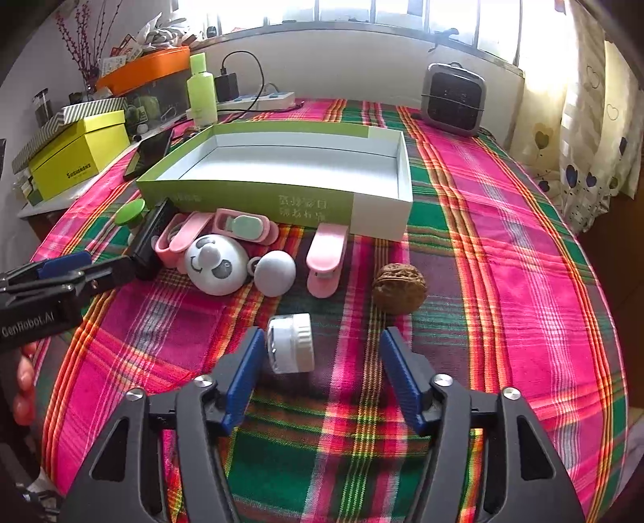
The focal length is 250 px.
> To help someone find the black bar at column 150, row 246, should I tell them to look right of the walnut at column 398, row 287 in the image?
no
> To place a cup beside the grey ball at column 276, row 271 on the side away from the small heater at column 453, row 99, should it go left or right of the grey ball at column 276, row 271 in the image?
left
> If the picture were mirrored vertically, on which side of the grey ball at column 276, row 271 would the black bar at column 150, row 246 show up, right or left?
left
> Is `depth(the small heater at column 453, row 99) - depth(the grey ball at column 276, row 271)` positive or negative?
positive
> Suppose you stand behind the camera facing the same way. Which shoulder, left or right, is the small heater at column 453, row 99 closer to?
right
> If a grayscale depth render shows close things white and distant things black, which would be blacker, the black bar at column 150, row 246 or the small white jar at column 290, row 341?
the black bar
